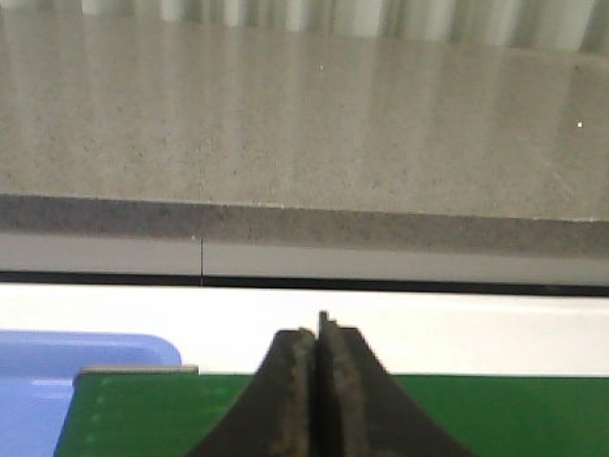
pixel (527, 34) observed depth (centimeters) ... 110.3
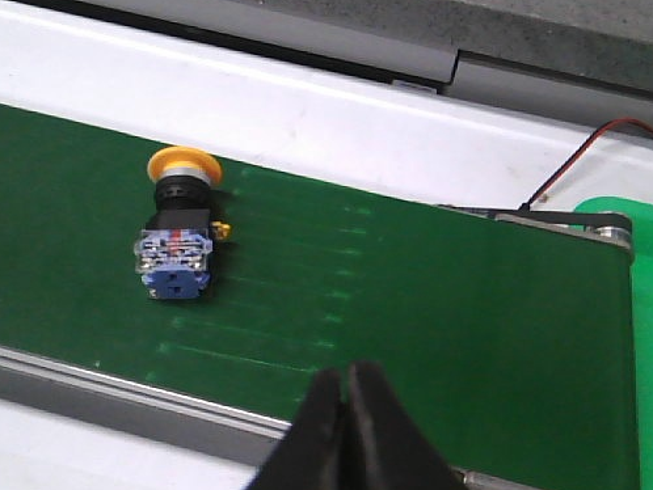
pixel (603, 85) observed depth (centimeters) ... 49.2
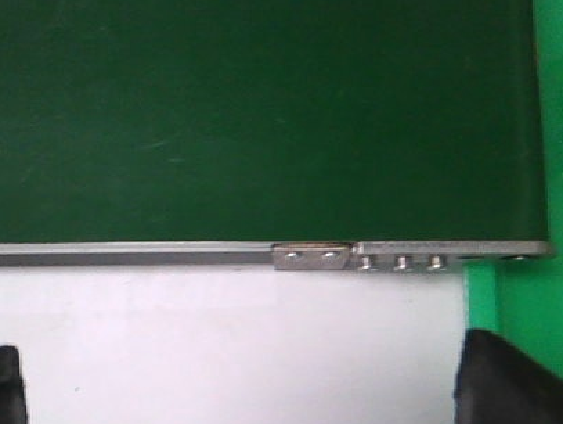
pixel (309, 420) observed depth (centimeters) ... 33.0
